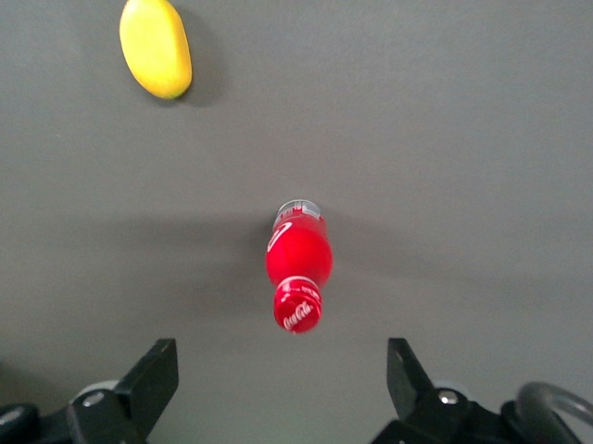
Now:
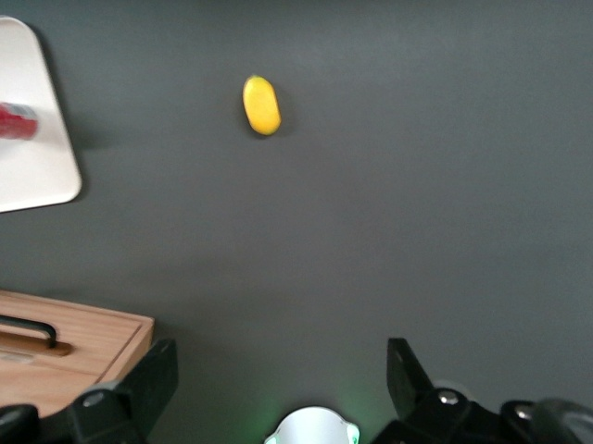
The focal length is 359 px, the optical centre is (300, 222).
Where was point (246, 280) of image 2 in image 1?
[135, 324]
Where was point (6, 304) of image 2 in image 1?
out of view
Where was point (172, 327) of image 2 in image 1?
[24, 379]
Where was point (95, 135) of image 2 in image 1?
out of view
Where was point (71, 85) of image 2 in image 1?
out of view
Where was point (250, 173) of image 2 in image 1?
[144, 160]
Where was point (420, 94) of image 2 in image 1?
[441, 53]
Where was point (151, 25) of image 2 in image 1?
out of view
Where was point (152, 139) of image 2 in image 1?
out of view
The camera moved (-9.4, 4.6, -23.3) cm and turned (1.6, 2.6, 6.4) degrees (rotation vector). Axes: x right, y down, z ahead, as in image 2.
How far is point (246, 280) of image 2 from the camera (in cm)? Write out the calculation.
In image 1: (135, 324)
Lens distortion: small
Without the rotation = (135, 324) rotated by (-1.6, -2.6, -6.4) degrees = (127, 357)
Shift in x = 127 − 246 = -119 px
Pixels from centre = 127 − 300 = -173 px
Depth = (focal length × move right − pixels from centre × move ahead) / shift = (359 × (-9.4) − (-173) × (-23.3)) / (-119) = (-3374.6 − 4030.9) / (-119) = -7405.5 / (-119) = 62.2 cm
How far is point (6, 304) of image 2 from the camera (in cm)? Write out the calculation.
In image 1: out of view, so can't triangulate
Depth ≈ 56.1 cm
